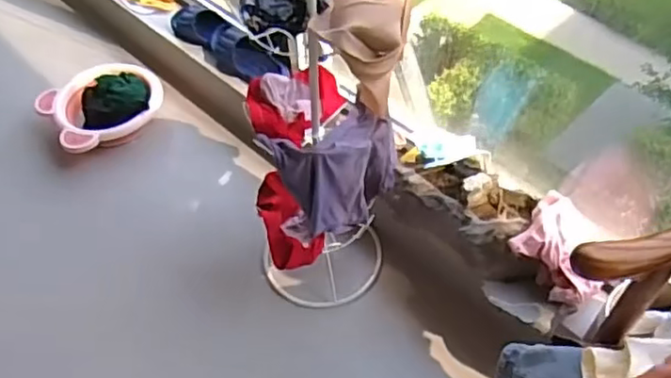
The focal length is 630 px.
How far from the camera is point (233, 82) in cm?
173.4

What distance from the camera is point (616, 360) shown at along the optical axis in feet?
2.407

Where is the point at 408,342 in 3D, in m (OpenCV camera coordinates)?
(0.165, 0.345, 1.395)

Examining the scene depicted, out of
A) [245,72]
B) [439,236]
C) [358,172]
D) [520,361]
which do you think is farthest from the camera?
[245,72]

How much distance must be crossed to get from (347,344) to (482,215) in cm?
46.1

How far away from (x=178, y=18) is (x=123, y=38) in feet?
1.117

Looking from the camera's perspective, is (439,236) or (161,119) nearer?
(439,236)

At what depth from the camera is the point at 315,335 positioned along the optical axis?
4.887 feet

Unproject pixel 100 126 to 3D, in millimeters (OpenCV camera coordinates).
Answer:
(-652, -170, 1752)

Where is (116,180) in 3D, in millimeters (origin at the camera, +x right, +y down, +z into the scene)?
(-606, -22, 1741)

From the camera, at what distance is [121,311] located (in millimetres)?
1766

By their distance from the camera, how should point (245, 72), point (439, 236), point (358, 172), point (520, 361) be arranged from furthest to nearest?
1. point (245, 72)
2. point (439, 236)
3. point (358, 172)
4. point (520, 361)

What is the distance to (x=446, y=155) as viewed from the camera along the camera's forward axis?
1.284 m

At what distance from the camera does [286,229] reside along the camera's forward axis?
1403 millimetres

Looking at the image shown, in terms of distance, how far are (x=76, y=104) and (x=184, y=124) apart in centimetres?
30.7

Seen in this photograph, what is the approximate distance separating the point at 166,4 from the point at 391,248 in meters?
1.057

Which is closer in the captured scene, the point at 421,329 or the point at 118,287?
the point at 421,329

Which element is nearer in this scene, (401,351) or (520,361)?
(520,361)

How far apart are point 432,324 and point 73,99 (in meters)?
1.162

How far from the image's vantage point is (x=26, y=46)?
2.009 m

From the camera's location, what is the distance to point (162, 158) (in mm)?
1752

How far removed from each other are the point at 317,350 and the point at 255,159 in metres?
0.548

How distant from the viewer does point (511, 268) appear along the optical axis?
4.097 ft
